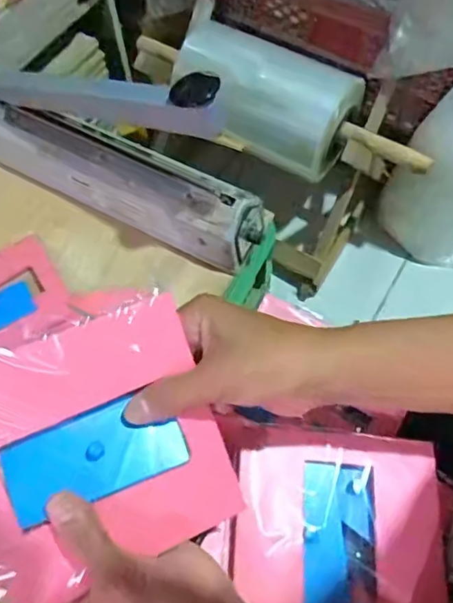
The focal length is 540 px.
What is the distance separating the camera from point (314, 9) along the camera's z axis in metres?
0.90

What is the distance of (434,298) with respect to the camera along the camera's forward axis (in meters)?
1.04

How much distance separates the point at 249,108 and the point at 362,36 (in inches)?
9.23

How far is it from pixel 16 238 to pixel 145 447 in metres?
0.45

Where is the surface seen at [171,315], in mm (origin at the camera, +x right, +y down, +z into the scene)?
(-32, 8, 310)

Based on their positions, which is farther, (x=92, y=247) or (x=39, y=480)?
(x=92, y=247)

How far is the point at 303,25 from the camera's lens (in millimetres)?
930

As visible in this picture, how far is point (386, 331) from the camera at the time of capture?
320 mm

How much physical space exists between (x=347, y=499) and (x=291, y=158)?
589 mm

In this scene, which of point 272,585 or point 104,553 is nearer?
point 104,553

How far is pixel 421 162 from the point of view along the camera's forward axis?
2.646 feet

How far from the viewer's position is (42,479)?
0.28 meters

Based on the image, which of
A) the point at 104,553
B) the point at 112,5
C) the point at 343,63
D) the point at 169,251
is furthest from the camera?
the point at 343,63

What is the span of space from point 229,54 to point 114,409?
2.361ft

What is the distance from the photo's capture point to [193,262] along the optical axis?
647mm

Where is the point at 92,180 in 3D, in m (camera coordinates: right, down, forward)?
(-0.160, -0.145, 0.633)

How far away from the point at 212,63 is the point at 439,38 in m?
0.34

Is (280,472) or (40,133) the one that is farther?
(40,133)

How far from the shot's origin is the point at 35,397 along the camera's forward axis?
0.28 m

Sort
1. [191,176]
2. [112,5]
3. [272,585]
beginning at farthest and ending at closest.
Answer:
[112,5] > [191,176] > [272,585]

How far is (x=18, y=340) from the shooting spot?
56.8 cm

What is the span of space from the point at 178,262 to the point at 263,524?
0.36m

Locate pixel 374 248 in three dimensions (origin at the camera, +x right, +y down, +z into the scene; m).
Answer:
(0.280, -0.101, 1.029)
